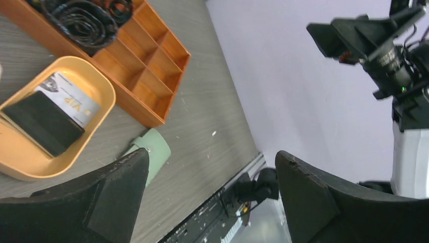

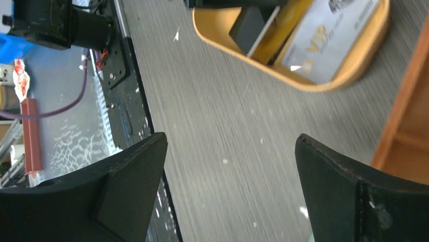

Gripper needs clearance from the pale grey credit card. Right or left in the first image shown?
Right.
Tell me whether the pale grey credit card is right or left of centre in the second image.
Right.
